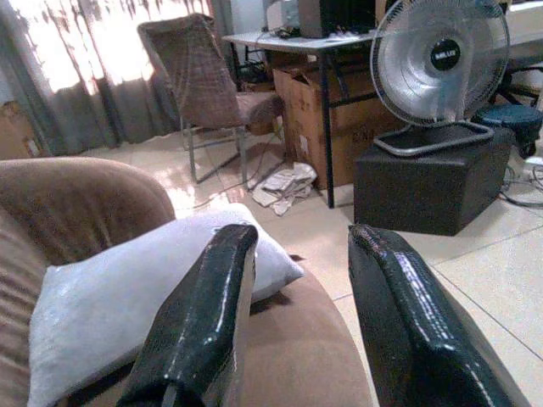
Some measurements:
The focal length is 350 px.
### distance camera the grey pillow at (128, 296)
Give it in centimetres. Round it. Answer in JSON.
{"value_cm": 50}

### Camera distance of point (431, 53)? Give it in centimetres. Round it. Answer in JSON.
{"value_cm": 110}

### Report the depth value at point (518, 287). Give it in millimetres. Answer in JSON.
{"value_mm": 1023}

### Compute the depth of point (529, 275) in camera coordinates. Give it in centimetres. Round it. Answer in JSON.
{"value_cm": 105}

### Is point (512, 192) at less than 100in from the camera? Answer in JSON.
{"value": true}

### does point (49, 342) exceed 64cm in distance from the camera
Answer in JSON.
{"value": false}

